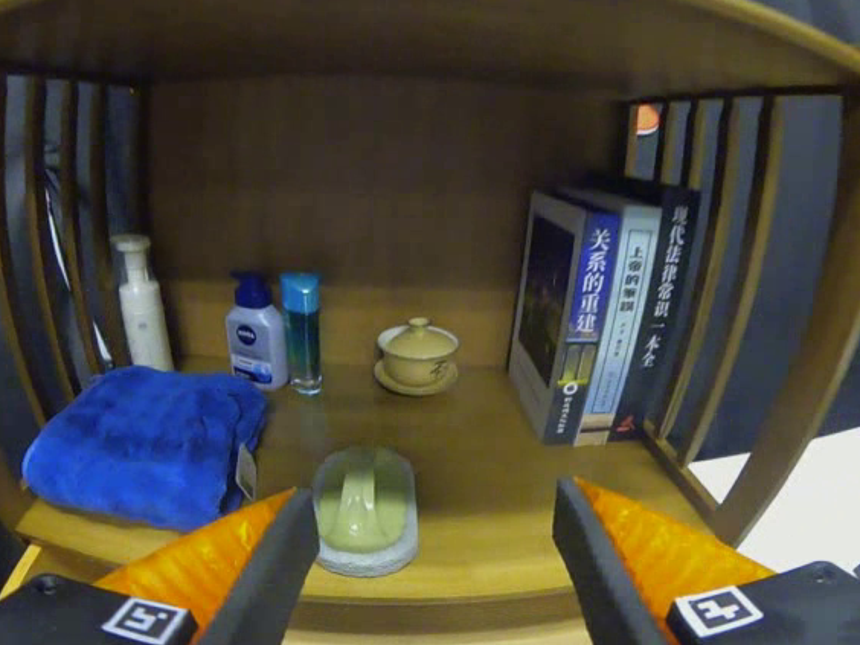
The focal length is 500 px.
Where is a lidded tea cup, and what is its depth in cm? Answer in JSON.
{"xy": [417, 356], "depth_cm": 49.8}
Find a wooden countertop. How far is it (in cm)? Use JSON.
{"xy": [482, 462], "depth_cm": 42.2}
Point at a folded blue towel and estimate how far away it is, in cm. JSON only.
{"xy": [147, 446], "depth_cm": 31.1}
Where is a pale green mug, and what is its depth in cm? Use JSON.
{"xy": [365, 508], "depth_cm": 29.4}
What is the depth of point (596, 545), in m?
0.101
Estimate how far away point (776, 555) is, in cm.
42.5
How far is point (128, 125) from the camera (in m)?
0.432
